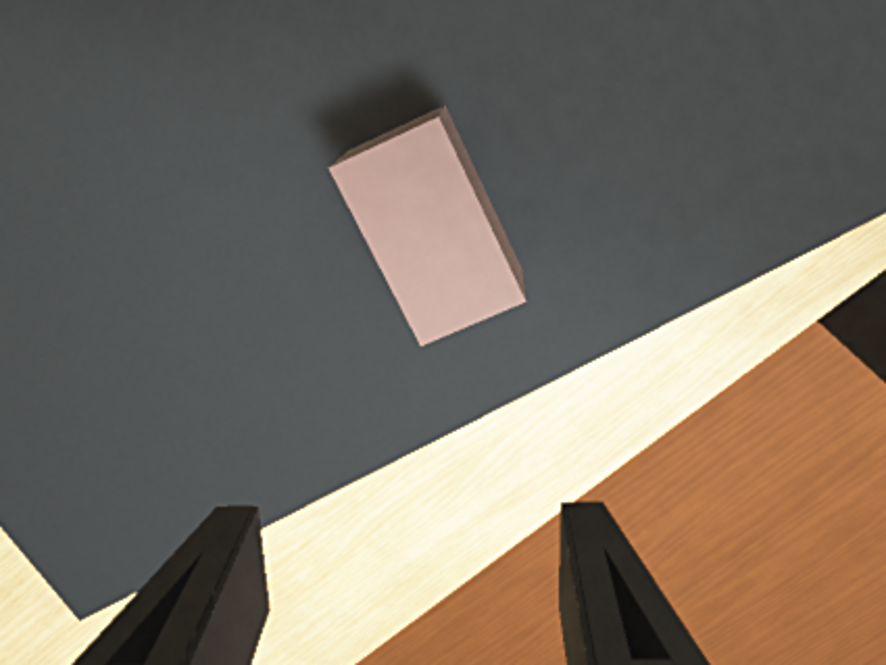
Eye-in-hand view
The lateral correction needed for pixel (9,278) is to the left.
The lateral correction needed for pixel (572,76) is to the right.
The block lies roughly 19.5 cm from the fingertips.
